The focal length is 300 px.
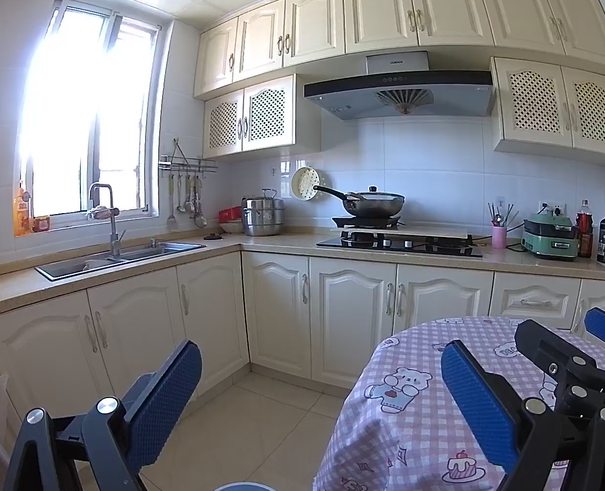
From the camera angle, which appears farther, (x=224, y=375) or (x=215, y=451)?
(x=224, y=375)

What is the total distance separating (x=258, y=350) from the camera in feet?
5.361

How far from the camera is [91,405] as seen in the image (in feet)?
2.606

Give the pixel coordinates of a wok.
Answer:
(372, 202)

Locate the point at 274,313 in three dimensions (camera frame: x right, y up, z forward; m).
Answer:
(-0.150, -0.352, 1.533)

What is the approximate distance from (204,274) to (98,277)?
0.543 meters

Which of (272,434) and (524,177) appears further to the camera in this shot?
(524,177)

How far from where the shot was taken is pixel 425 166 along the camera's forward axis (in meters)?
1.599

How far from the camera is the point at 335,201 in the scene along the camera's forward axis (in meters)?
1.895

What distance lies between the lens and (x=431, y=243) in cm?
137.5

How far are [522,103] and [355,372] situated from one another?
1.550 metres

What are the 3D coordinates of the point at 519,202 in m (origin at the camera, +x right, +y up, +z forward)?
(1.195, 0.256, 1.346)

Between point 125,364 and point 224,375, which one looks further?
point 224,375

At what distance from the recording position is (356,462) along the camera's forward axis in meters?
0.412

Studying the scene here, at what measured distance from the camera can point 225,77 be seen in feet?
5.520

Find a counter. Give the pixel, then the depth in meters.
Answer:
(126, 268), 0.972 meters

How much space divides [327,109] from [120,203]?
137.8 centimetres

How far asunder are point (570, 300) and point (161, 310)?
1673mm

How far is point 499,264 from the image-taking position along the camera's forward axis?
3.205ft
